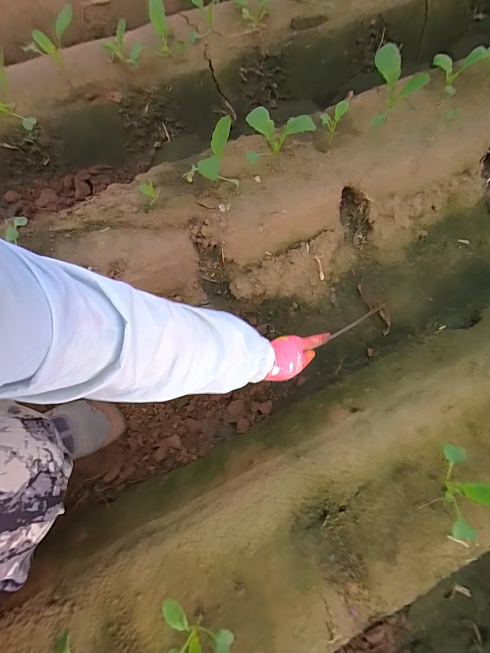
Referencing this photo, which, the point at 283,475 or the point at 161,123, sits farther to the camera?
the point at 161,123

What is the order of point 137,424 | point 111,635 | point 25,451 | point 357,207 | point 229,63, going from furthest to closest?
point 229,63
point 357,207
point 137,424
point 111,635
point 25,451

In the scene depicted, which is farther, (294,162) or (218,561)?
(294,162)

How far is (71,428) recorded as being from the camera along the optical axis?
1.723ft

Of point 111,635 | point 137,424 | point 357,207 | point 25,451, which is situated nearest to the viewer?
point 25,451

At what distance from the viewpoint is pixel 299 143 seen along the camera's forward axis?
621mm

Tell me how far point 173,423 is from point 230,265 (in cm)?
31.5

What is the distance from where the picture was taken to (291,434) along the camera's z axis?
499mm

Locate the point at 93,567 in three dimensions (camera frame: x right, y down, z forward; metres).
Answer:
(-0.203, 0.323, 0.412)

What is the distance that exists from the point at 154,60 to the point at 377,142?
582 millimetres

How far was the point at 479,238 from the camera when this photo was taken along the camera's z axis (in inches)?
26.82

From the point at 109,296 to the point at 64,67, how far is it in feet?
2.67

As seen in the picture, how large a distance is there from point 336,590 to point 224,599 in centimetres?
14.9

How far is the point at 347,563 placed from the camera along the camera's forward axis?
419 millimetres

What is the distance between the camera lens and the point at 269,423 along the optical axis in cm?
55.8

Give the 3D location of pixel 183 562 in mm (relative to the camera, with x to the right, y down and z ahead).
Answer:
(-83, 319, 414)

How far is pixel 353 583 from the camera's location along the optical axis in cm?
41.2

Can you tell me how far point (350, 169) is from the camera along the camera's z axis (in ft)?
1.94

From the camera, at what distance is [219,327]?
39.9cm

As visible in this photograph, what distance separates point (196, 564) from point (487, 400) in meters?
0.49

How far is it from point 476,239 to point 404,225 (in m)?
0.19

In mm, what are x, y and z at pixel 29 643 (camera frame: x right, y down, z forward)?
(-267, 392, 380)

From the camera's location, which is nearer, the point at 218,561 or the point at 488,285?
the point at 218,561
